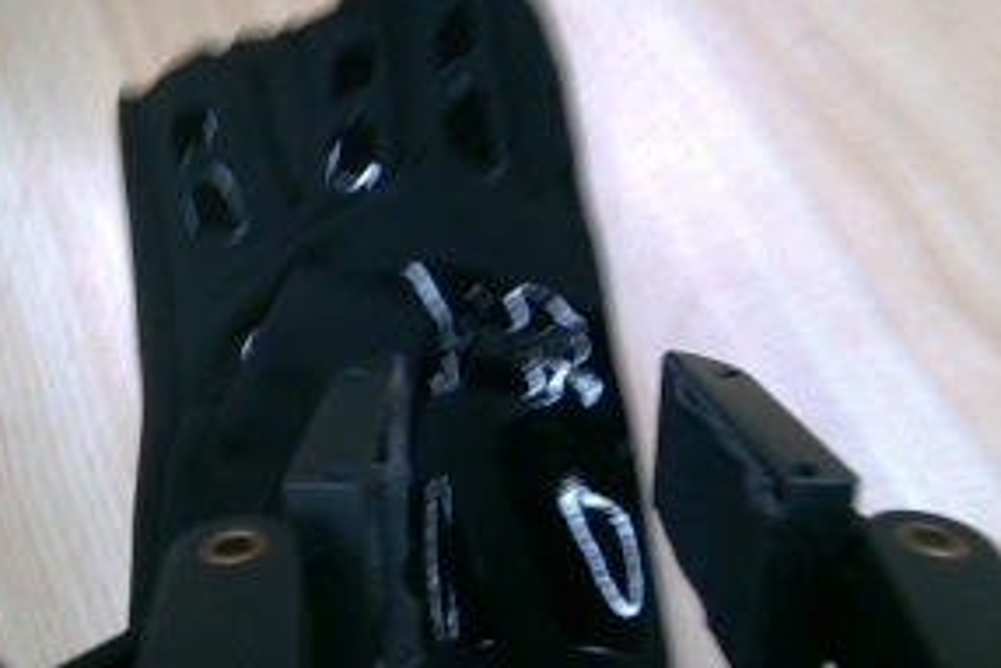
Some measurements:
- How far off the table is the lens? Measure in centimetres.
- 15.6 cm
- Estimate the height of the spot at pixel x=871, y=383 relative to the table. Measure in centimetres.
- 0.0 cm
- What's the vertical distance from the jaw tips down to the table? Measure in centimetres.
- 4.5 cm
